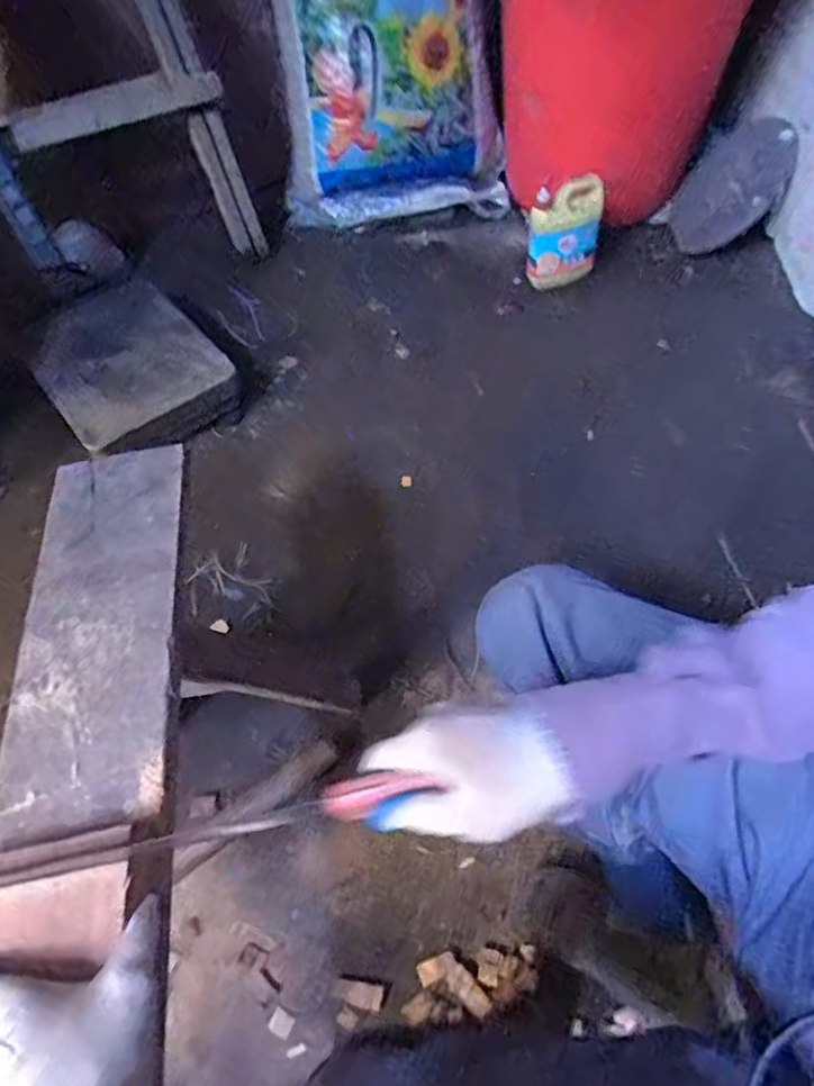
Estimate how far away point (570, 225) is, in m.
1.28
